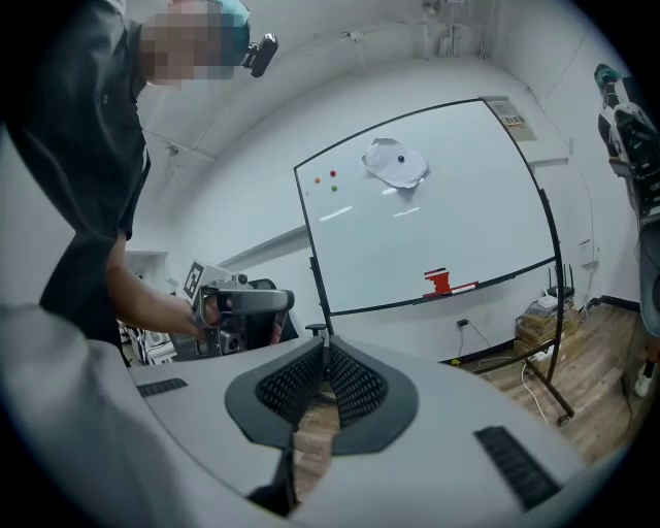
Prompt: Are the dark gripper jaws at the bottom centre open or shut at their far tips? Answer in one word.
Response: Shut

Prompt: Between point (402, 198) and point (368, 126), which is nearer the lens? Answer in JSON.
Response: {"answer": "point (402, 198)"}

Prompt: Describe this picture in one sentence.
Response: A fisheye view from a gripper shows a room with white walls, a large whiteboard on a stand, and a person on the left holding a handheld device.

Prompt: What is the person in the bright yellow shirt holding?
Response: The person's shirt is dark, not bright yellow, and they are holding a grey and black handheld device.

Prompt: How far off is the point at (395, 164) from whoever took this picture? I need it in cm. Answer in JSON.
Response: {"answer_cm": 63.0}

